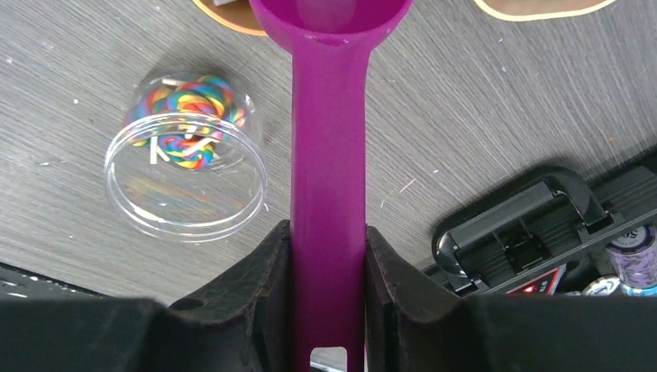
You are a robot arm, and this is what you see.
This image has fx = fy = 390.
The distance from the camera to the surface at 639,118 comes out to 30.2cm.
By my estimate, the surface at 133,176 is 27.2cm from the camera.
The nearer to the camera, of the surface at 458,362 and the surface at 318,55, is the surface at 458,362.
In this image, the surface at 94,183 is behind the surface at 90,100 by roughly 4.1cm.
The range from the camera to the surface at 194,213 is 30.5cm.
